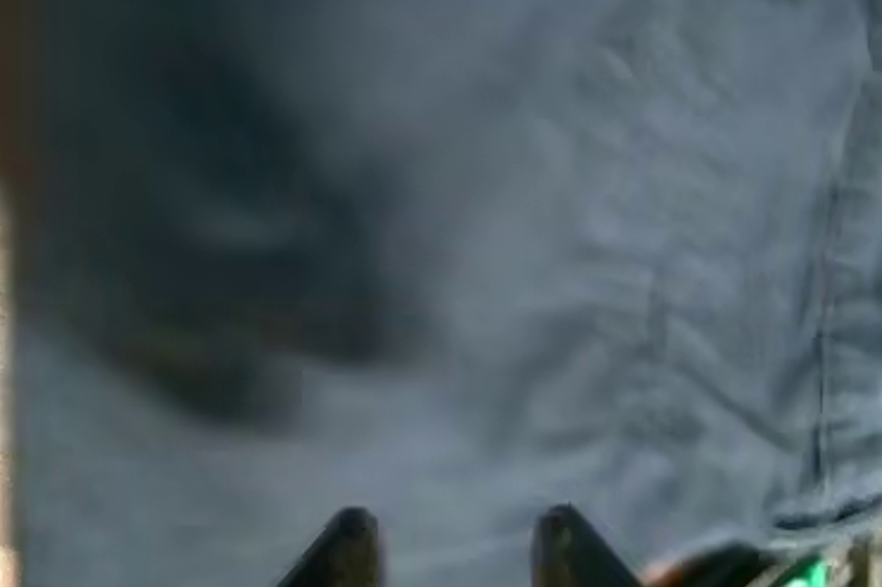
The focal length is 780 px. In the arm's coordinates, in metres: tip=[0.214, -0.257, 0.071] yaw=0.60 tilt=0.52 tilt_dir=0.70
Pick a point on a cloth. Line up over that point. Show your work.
Cloth: pixel (488, 117)
Going straight down, the gripper lands at: (260, 300)
Offset right in the image ~ 0.054 m
Offset up in the image ~ 0.032 m
Image right, in the arm's axes = (cos(yaw), sin(yaw)) = (cos(0.60), sin(0.60)) = (0.825, 0.565)
Image up, in the arm's axes = (-sin(yaw), cos(yaw)) = (-0.565, 0.825)
Move = offset right * image right + offset up * image up = 0.054 * (0.825, 0.565) + 0.032 * (-0.565, 0.825) = (0.026, 0.057) m
Goal = tip + move = (0.214, -0.257) + (0.026, 0.057) = (0.240, -0.200) m
Length of the move = sqrt(0.026**2 + 0.057**2) = 0.063 m
Lined up to begin with (within 0.02 m)? 0.063 >= 0.02, so no
